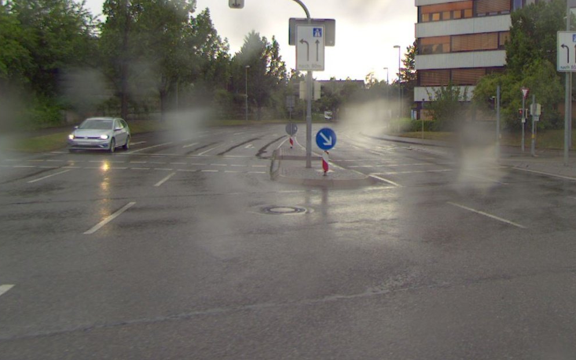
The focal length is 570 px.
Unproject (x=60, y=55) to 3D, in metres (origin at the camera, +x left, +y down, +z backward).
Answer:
(16.02, -8.47, -40.27)

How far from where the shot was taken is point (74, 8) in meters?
38.5

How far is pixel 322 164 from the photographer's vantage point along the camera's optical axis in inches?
606

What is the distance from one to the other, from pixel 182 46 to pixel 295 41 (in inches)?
976

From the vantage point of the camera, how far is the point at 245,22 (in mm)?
18679

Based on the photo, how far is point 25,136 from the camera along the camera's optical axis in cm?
2606

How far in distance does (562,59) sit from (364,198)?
11686 millimetres

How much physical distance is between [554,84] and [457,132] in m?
7.72

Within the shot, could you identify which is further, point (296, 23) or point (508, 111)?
point (508, 111)

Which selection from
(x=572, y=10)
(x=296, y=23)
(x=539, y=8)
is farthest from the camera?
(x=572, y=10)

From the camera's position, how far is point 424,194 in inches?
489

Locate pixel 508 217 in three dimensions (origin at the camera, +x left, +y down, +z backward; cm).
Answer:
(-368, 59, -946)

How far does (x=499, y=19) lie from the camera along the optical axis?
170 ft

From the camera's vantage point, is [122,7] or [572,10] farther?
[572,10]

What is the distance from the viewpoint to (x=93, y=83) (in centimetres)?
4474

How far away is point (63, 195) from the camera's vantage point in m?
11.1

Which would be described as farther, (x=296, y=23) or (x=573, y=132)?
(x=573, y=132)

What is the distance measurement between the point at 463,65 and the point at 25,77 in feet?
127

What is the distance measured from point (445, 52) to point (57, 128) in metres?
38.5

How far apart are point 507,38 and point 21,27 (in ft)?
117

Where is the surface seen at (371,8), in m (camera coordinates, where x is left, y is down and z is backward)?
(-2.79, -5.47, -18.40)

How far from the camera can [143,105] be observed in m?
55.2

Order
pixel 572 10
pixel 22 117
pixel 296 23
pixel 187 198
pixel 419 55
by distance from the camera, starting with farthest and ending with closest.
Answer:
pixel 419 55, pixel 572 10, pixel 22 117, pixel 296 23, pixel 187 198
